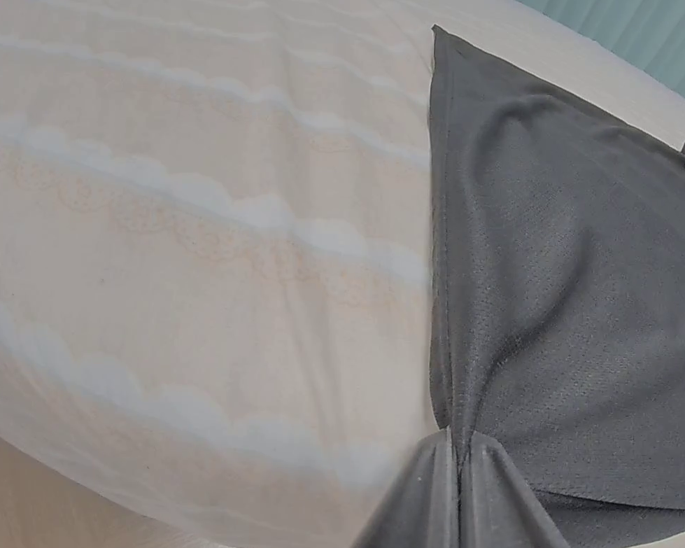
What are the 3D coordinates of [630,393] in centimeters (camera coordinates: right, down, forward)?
(11.1, 5.1, 11.0)

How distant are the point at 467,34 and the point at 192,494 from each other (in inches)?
19.27

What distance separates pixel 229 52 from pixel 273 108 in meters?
0.077

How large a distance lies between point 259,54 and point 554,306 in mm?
234

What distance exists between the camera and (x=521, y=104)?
0.767 feet

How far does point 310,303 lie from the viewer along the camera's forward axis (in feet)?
0.417

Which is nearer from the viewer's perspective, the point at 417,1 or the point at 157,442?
the point at 157,442

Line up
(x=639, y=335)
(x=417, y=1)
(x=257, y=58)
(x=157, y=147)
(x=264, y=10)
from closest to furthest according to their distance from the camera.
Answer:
(x=639, y=335) → (x=157, y=147) → (x=257, y=58) → (x=264, y=10) → (x=417, y=1)

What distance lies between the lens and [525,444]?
10.0 centimetres

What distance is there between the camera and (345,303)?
12.9 cm

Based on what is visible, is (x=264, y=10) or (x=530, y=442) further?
(x=264, y=10)

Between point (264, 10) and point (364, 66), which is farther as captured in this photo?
point (264, 10)

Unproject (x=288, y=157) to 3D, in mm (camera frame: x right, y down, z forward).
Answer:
(-26, -53, 167)

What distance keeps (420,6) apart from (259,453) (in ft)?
1.704

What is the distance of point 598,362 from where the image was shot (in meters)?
0.117

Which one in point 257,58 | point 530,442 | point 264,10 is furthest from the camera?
point 264,10

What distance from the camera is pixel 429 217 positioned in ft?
0.524

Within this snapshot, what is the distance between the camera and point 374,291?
0.133 meters

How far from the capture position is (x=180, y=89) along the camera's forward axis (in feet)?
0.607

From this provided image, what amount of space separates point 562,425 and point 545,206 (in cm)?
11.4

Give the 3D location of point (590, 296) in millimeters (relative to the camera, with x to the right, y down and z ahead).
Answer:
(110, 12, 137)

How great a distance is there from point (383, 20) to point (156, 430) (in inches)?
15.01

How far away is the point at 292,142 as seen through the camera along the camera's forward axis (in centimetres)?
17.4
